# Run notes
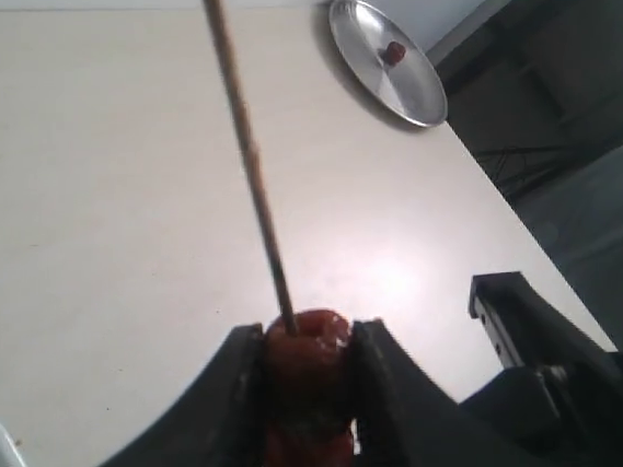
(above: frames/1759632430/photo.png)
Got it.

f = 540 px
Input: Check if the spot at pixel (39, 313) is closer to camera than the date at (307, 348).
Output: No.
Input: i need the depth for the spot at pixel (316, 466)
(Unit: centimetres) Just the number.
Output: 10.9
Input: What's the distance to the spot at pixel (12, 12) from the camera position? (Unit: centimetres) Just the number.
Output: 34.6
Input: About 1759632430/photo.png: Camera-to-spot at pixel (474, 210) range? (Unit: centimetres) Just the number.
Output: 64.1
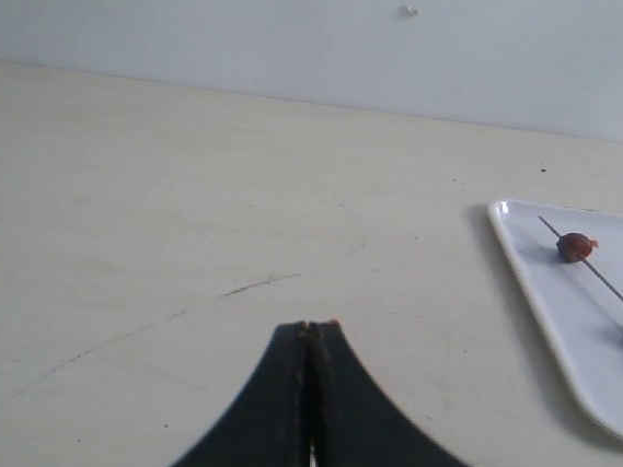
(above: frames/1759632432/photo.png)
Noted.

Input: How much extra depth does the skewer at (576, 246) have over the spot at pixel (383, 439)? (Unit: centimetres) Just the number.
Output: 39.2
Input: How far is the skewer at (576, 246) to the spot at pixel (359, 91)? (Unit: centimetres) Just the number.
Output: 32.7
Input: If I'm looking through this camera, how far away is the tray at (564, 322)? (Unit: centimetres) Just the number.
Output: 41.2
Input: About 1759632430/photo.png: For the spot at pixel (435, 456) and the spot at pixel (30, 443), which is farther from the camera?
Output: spot at pixel (30, 443)
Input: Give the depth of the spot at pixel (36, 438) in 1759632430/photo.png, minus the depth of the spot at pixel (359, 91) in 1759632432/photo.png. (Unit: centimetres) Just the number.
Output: -43.3
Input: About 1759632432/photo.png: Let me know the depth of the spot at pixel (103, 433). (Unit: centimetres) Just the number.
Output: 28.2
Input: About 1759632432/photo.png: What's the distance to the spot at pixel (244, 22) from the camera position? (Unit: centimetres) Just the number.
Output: 62.2
